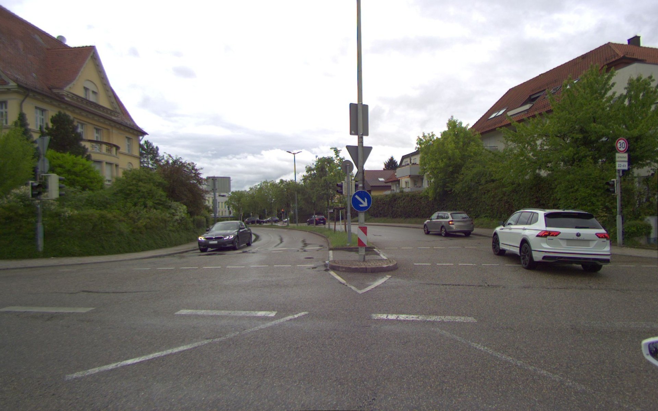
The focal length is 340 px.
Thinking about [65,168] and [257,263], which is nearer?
[257,263]

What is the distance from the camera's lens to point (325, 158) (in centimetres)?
2601

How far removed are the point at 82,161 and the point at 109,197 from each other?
314cm

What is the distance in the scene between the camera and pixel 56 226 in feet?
43.0

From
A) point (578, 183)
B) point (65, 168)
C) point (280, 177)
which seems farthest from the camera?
point (280, 177)

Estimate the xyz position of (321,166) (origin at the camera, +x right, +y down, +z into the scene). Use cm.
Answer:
(-79, -301, 2571)

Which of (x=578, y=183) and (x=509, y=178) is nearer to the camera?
(x=578, y=183)

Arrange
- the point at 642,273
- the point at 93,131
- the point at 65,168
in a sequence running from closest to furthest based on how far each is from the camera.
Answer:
the point at 642,273, the point at 65,168, the point at 93,131

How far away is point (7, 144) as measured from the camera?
48.6 ft

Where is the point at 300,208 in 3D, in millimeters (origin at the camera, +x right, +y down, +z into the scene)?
(-6051, 82, 66235)

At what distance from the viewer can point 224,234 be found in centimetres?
1605

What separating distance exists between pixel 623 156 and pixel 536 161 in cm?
647

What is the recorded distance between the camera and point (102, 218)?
57.1ft

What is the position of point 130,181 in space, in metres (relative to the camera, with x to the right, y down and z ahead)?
(-12.63, -1.63, 21.14)

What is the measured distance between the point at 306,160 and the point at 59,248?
23608mm

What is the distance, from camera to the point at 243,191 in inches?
2493

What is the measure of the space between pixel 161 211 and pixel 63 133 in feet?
32.0

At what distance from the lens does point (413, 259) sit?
1016 cm

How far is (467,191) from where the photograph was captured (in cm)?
2717

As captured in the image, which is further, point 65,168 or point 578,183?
point 65,168

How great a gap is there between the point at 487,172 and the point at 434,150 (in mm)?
6445

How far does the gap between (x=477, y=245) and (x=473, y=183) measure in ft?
45.9

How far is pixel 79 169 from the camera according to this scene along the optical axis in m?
20.3
